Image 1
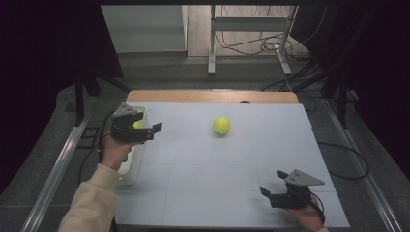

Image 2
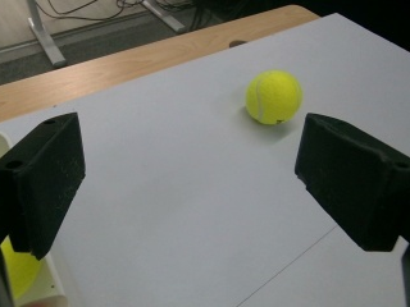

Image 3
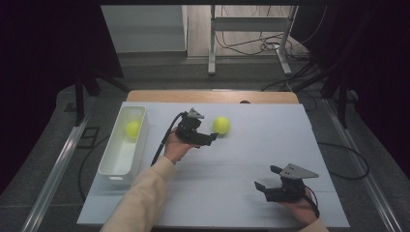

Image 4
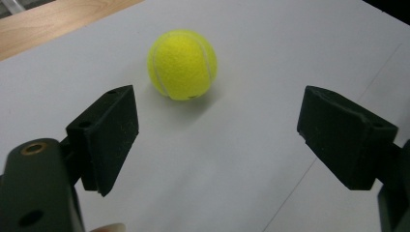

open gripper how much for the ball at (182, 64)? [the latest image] 6.3 cm
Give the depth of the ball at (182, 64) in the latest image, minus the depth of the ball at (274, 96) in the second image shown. -14.3 cm
